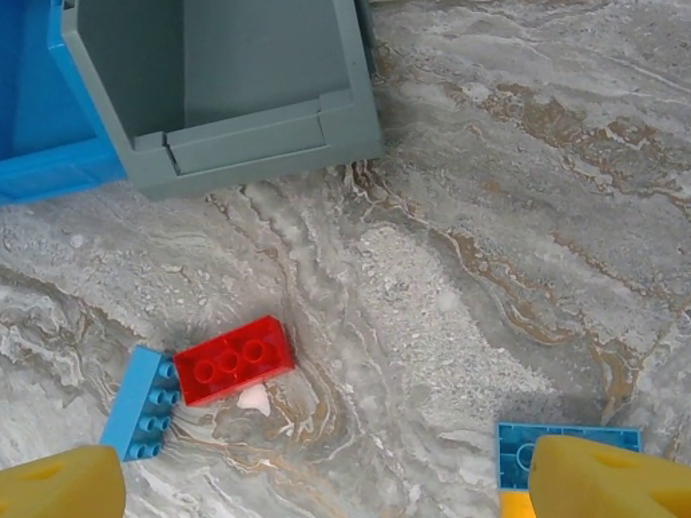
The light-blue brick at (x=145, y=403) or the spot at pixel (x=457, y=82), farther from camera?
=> The spot at pixel (x=457, y=82)
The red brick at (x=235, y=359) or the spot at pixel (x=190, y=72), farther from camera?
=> The spot at pixel (x=190, y=72)
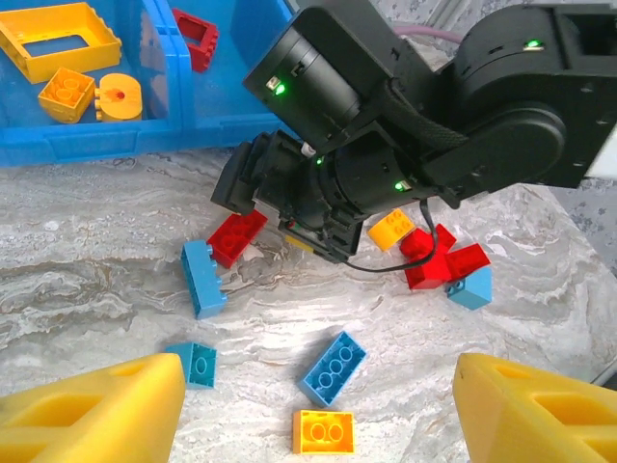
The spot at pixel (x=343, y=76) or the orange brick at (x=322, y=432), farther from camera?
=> The orange brick at (x=322, y=432)
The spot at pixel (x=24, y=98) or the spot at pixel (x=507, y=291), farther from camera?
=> The spot at pixel (x=507, y=291)
